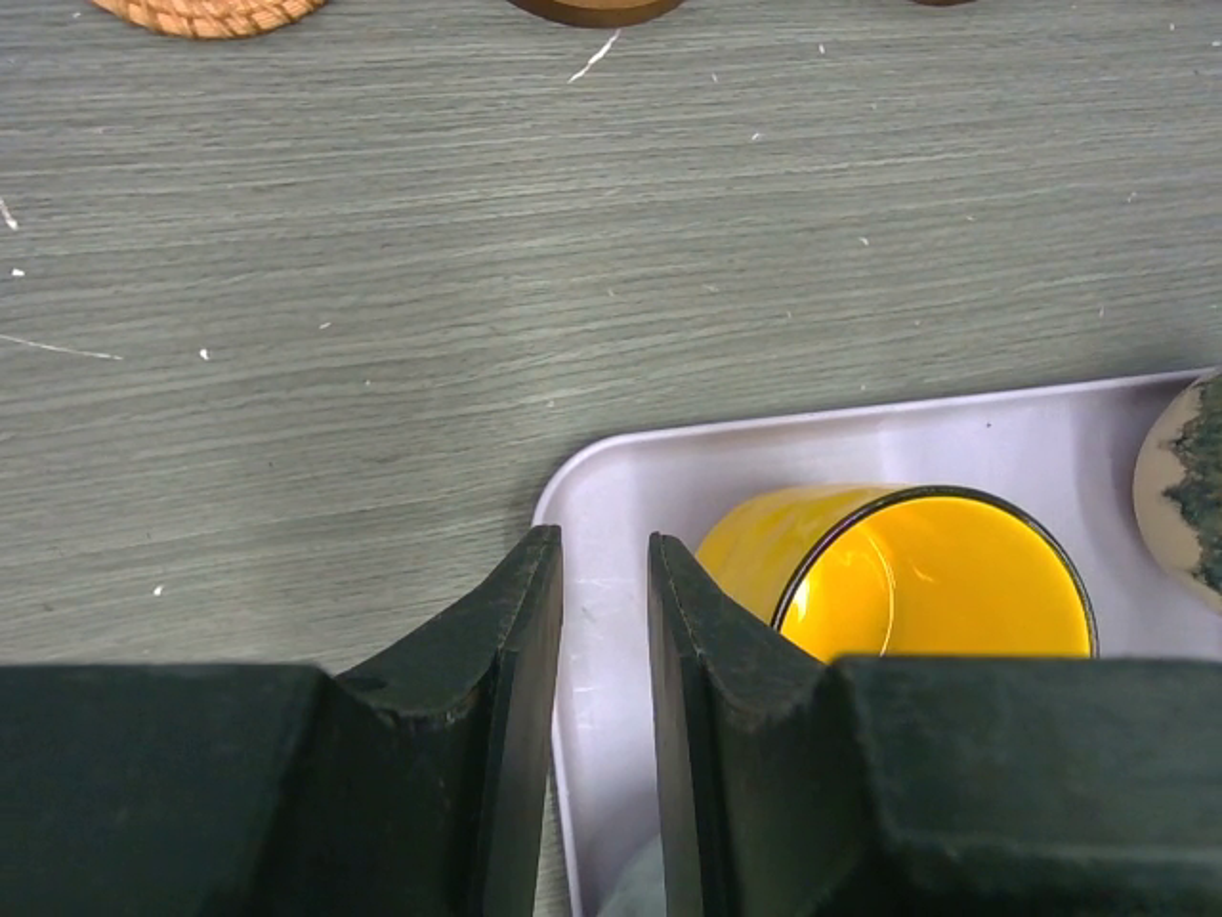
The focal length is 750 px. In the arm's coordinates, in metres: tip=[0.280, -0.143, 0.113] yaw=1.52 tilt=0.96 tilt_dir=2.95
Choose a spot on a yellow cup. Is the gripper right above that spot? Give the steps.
Yellow cup: at (860, 572)
Spot straight below the gripper: (543, 531)
Gap right in the image ≈ 0.107 m
Gap up in the image ≈ -0.013 m
Image right, in the arm's axes = (cos(yaw), sin(yaw)) = (cos(1.52), sin(1.52)) = (0.051, 0.999)
Image up, in the arm's axes = (-sin(yaw), cos(yaw)) = (-0.999, 0.051)
Move = gap right × image right + gap up × image up = 0.107 × (0.051, 0.999) + (-0.013) × (-0.999, 0.051) = (0.018, 0.106) m
Goal = tip + move = (0.280, -0.143) + (0.018, 0.106) = (0.298, -0.037) m
Length of the move = √(0.018² + 0.106²) = 0.108 m
Lined up (within 0.02 m)? 0.108 ≥ 0.02, so no
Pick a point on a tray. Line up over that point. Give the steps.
Tray: at (1054, 449)
Spot straight below the gripper: (543, 531)
Gap right in the image ≈ 0.193 m
Gap up in the image ≈ 0.032 m
Image right, in the arm's axes = (cos(yaw), sin(yaw)) = (cos(1.52), sin(1.52)) = (0.051, 0.999)
Image up, in the arm's axes = (-sin(yaw), cos(yaw)) = (-0.999, 0.051)
Move = gap right × image right + gap up × image up = 0.193 × (0.051, 0.999) + 0.032 × (-0.999, 0.051) = (-0.022, 0.194) m
Goal = tip + move = (0.280, -0.143) + (-0.022, 0.194) = (0.258, 0.051) m
Length of the move = √((-0.022)² + 0.194²) = 0.195 m
Already lined up (within 0.02 m)? 0.195 ≥ 0.02, so no
